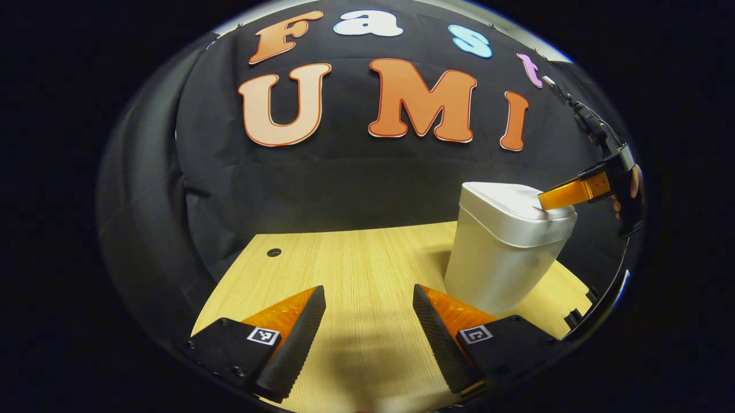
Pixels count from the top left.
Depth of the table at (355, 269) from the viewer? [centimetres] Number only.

51.1

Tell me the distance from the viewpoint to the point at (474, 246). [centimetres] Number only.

31.0

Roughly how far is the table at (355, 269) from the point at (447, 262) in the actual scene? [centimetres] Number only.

29.6

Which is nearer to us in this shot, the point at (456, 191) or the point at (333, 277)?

point at (333, 277)

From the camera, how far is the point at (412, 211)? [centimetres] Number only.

67.8

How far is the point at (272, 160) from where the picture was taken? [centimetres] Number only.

50.9

